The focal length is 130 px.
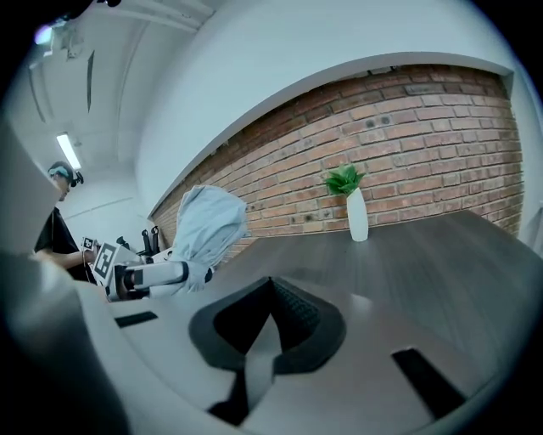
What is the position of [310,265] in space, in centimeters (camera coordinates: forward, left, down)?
(42.7, -13.7, 17.9)

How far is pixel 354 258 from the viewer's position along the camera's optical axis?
1.225 feet

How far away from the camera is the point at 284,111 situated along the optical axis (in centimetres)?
54.8

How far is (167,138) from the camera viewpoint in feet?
3.17

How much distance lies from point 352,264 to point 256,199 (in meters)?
0.62

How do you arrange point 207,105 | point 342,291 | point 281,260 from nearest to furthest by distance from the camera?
point 342,291 → point 281,260 → point 207,105

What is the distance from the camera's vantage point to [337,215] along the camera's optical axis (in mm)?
585

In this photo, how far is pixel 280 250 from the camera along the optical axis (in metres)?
0.61

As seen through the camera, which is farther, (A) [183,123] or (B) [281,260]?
(A) [183,123]

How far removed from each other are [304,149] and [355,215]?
0.38m

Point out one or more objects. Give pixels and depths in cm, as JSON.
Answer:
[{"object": "umbrella", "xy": [209, 225], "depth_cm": 16.7}]

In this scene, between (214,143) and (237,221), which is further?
(214,143)

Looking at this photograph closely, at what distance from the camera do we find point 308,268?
16.40 inches

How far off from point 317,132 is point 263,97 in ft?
0.96

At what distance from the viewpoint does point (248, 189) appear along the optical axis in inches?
31.88

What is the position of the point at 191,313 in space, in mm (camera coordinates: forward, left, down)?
(318, 262, 324)

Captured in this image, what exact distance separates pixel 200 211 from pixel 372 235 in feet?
1.95

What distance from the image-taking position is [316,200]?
61.4 centimetres
